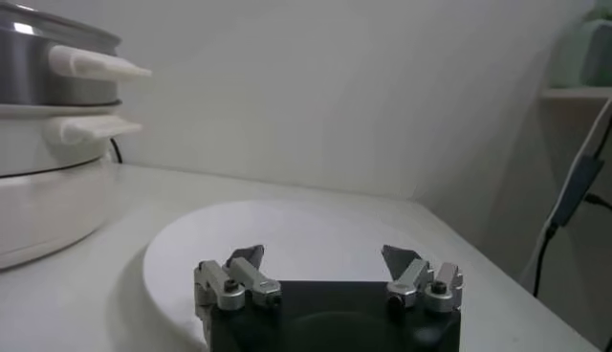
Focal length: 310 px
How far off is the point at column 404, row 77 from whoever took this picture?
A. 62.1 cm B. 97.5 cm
A
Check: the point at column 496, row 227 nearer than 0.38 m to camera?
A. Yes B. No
B
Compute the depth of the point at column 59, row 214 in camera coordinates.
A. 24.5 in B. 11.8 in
B
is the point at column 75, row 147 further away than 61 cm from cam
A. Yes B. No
B
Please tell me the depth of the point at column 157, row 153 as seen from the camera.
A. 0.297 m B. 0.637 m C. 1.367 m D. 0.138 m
B
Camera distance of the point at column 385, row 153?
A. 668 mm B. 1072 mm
A
